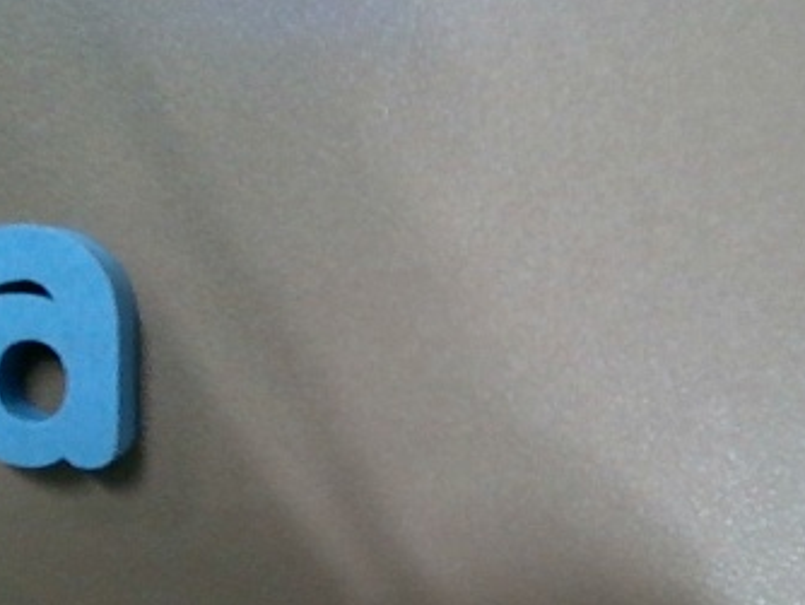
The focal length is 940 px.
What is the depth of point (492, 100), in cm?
13.1
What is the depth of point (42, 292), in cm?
12.8
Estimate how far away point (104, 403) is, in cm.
12.7
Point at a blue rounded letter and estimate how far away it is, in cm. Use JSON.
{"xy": [42, 345], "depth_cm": 13.1}
